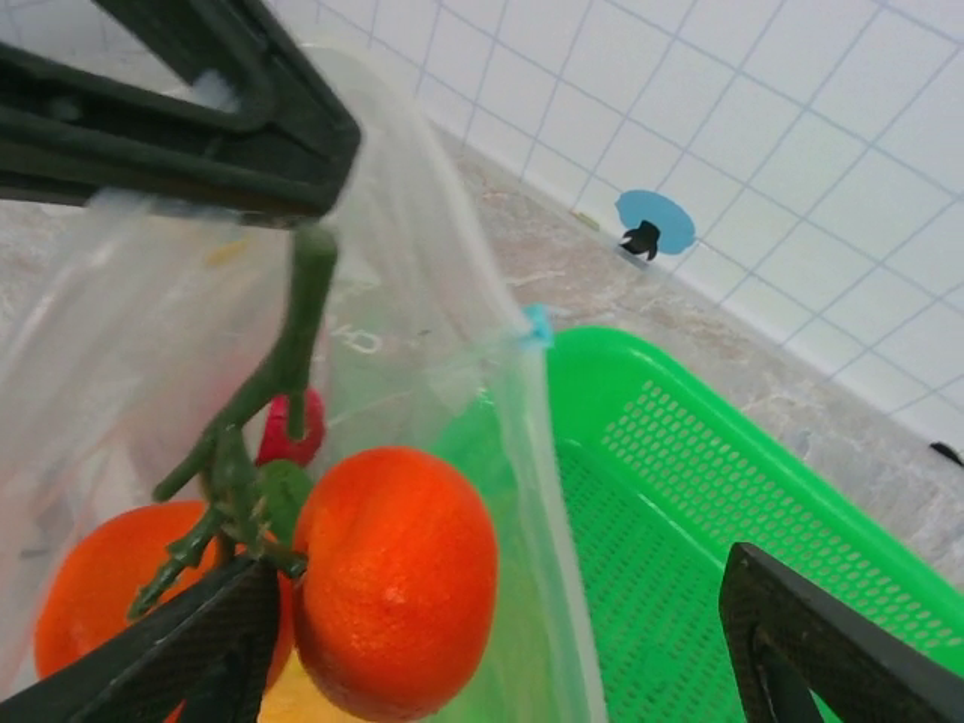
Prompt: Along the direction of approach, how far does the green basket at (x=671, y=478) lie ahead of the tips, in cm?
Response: 27.7 cm

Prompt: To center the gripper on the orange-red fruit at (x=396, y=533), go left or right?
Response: left

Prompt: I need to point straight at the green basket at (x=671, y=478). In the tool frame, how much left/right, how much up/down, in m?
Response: 0.127 m right, 0.188 m down

